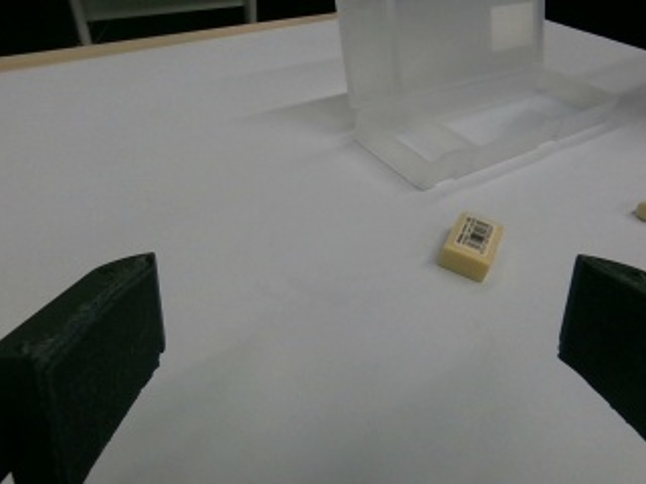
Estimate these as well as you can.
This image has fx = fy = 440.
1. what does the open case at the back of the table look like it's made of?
Translucent plastic
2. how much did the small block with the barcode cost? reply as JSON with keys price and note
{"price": null, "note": "can't tell the price from the photo"}
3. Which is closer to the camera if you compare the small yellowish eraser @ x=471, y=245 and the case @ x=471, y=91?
the small yellowish eraser
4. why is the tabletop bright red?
It isn't red, it's white
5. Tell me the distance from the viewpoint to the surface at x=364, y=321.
about 0.187 m
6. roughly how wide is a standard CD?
A standard CD is 12 cm across.
